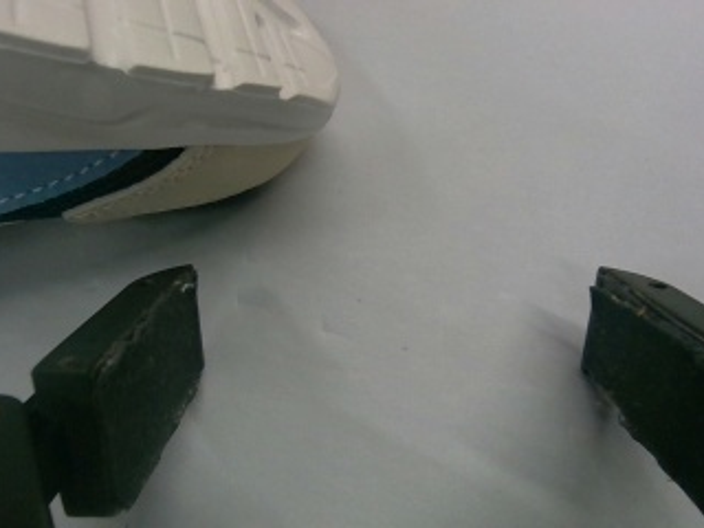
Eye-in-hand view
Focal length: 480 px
Compute the depth of the white sole at (106, 67) in camera coordinates.
Answer: around 6.0 centimeters
Compute the depth of the point at (564, 386) in camera coordinates.
Answer: around 10.2 centimeters
Compute the depth of the point at (410, 414) in camera coordinates.
Answer: around 9.9 centimeters
